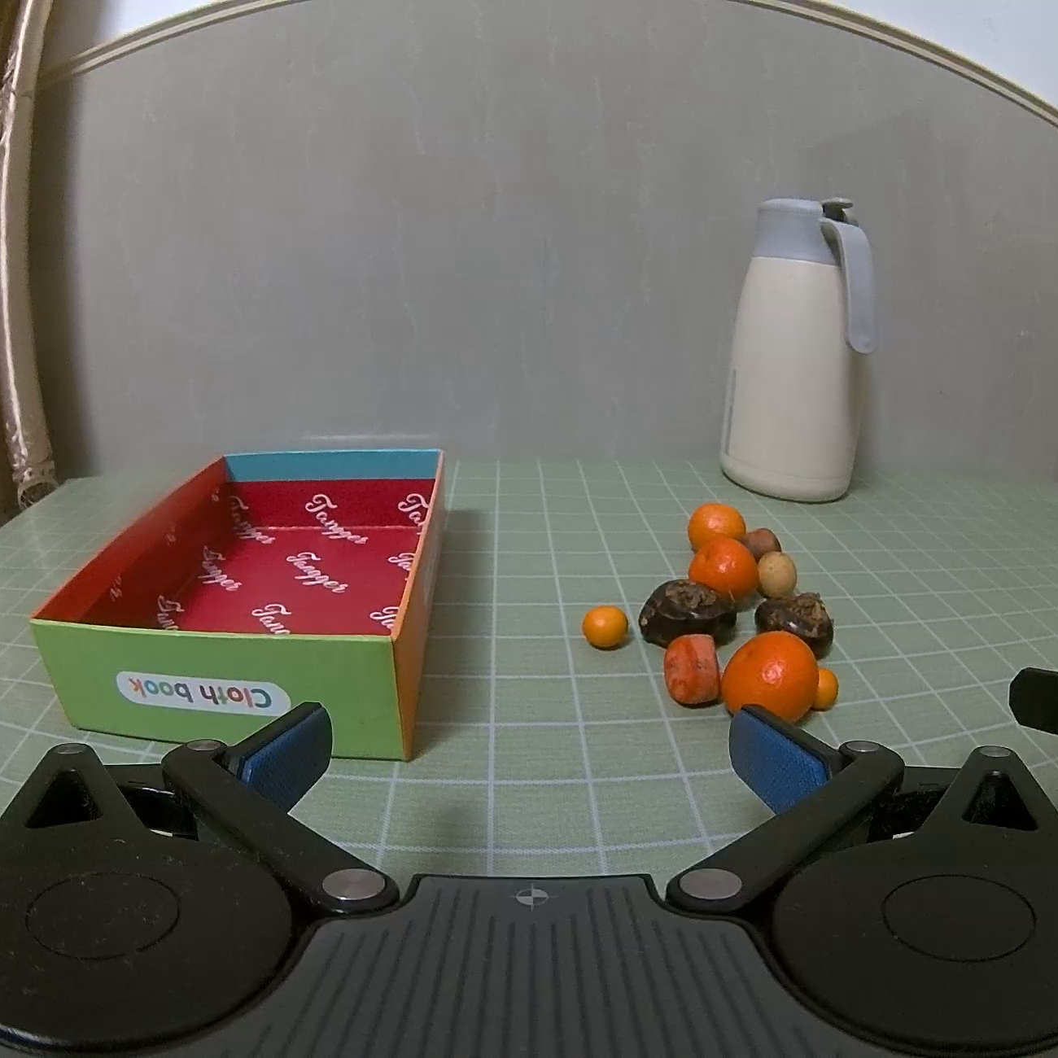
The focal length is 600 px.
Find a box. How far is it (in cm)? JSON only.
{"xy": [273, 585], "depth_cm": 33.3}
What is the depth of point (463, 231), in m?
0.513
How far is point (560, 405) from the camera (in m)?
0.589
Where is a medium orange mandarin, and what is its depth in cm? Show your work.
Position in the image: (725, 563)
Edges: (697, 551), (758, 583)
Size in pixels = √((758 − 697)² + (583 − 551)²) = 69 px
Physical size ≈ 3.8 cm
Distance = focal length × physical size / size in pixels = 600 × 3.8 / 69 = 33.0 cm
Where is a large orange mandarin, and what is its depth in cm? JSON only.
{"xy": [775, 670], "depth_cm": 22.3}
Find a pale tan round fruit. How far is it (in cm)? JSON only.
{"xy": [775, 567], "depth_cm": 33.2}
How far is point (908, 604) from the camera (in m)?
0.336
